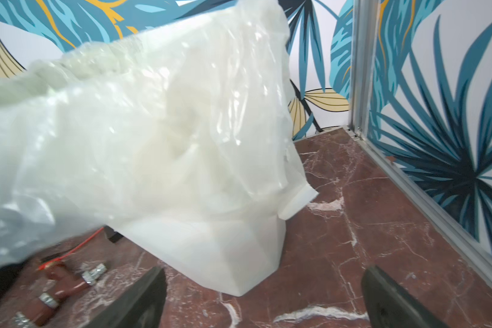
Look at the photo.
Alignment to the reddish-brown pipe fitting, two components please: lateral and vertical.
Left: 13.2 in; down: 9.3 in.
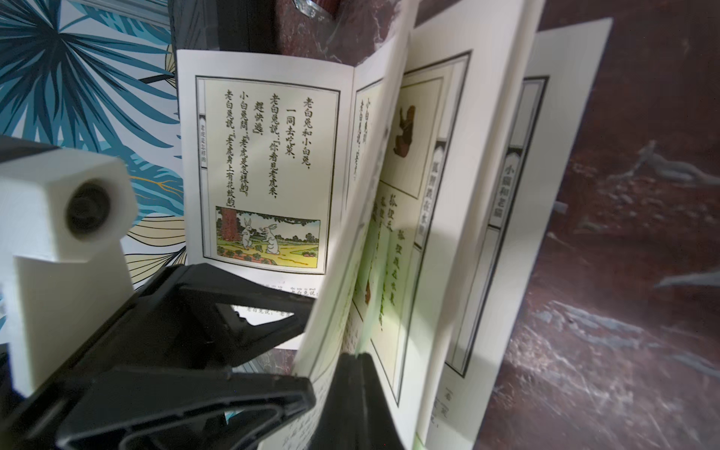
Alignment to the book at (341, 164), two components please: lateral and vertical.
Left: 0.5 in; up: 1.4 in.
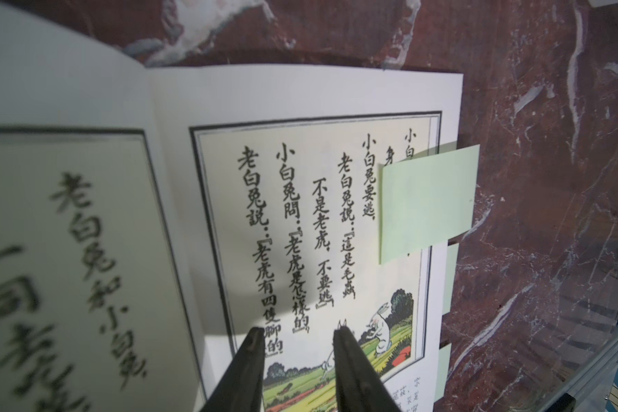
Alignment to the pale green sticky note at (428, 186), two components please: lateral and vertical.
Right: 2.9 in; up: 1.5 in.
